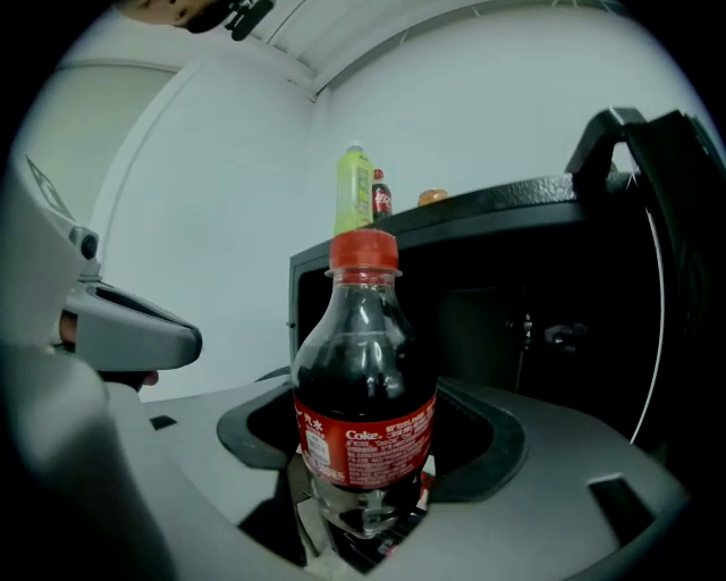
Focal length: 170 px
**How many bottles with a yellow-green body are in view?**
There is one yellow-green bottle in view.

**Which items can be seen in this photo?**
Bottles of drink, a dark cabinet-like box, grey gripper parts, white walls

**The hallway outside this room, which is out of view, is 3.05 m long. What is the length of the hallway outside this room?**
3.05 m

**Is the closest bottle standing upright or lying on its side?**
The closest bottle is standing upright.

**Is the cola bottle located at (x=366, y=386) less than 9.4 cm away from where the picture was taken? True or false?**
true

